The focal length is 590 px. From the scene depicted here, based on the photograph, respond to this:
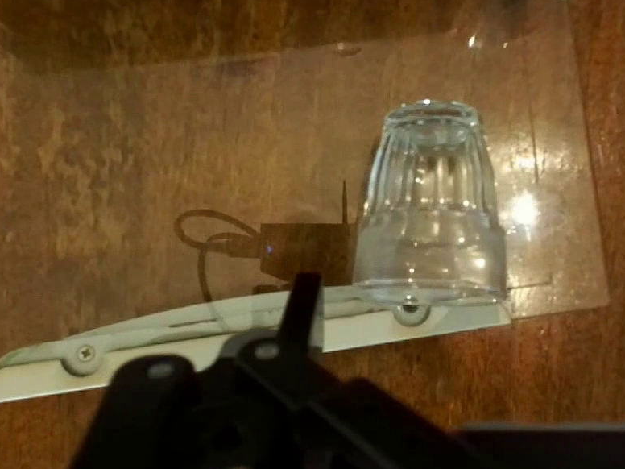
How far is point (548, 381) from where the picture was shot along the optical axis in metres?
0.26

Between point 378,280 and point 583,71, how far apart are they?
14.5 centimetres

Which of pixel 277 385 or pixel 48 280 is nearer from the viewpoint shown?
pixel 277 385

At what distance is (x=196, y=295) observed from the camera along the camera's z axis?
257 mm

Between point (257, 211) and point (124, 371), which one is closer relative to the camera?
point (124, 371)

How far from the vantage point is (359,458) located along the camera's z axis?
0.08m

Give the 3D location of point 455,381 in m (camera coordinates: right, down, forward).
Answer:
(0.063, 0.065, 0.256)

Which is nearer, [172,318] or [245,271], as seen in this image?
[172,318]

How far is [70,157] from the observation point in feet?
0.84

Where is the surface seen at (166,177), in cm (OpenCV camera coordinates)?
(-6.1, -2.4, 25.6)

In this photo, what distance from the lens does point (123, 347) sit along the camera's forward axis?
22.3cm

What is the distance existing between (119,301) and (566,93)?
0.21 metres

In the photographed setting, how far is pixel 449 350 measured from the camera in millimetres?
256

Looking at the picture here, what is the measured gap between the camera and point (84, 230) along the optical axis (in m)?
0.26

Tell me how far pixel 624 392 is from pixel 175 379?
22.6 centimetres

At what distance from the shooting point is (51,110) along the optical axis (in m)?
0.26

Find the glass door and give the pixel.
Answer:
(113, 140)

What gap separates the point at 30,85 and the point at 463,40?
0.18m
